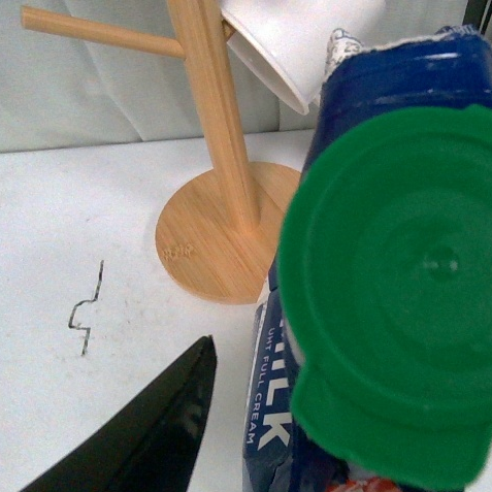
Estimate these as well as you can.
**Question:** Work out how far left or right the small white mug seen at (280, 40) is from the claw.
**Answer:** 0.021 m to the left

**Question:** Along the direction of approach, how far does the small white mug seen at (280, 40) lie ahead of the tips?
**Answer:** about 0.129 m

